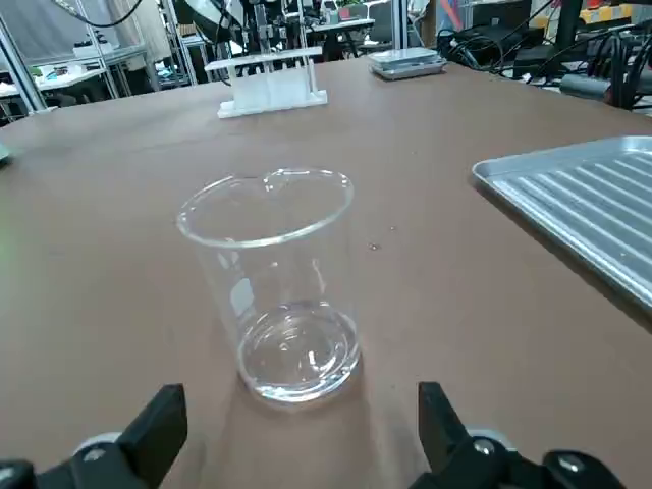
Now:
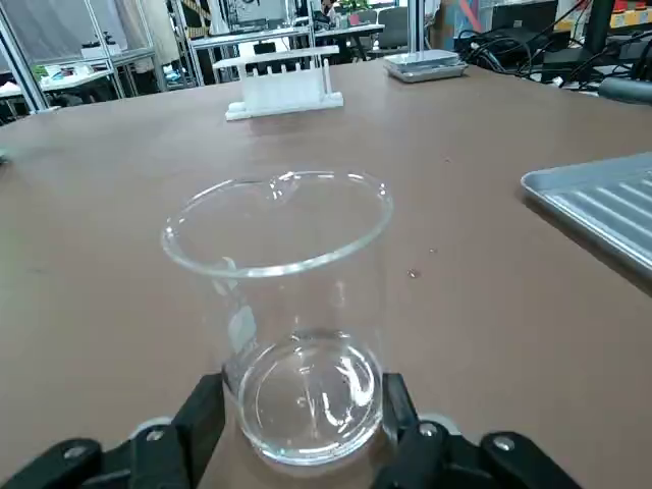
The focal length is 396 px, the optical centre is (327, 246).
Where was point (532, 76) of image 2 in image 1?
[504, 73]
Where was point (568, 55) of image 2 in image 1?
[539, 52]
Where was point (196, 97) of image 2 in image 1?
[189, 95]
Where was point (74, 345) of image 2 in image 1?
[96, 309]
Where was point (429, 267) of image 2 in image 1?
[388, 241]
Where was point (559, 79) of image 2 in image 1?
[528, 76]
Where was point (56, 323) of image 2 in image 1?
[78, 293]
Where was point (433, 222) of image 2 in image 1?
[396, 205]
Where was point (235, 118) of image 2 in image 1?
[227, 116]
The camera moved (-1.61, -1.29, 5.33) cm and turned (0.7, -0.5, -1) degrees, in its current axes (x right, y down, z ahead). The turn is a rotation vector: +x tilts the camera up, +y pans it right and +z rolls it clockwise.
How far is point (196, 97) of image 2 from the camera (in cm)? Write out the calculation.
Same point in image 1: (189, 95)
Lens distortion: small
With the camera's turn undone = (189, 95) rotated by (-0.7, 0.5, 1) degrees = (196, 99)
Parallax in y = 99 − 97 = 2 px, too small to triangulate
Estimated depth ≈ 104.3 cm
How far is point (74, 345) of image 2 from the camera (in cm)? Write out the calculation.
Same point in image 1: (96, 309)
Lens distortion: small
With the camera's turn undone = (96, 309) rotated by (-0.7, 0.5, 1) degrees = (99, 310)
Parallax in y = 310 − 345 = -35 px
Pixels from centre = 310 − 246 = 64 px
Depth = (focal length × move down − pixels from centre × move ahead) / parallax = (396 × (-1.29) − 64 × 5.33) / (-35) = (-510.84 − 341.12) / (-35) = -851.96 / (-35) = 24.3 cm
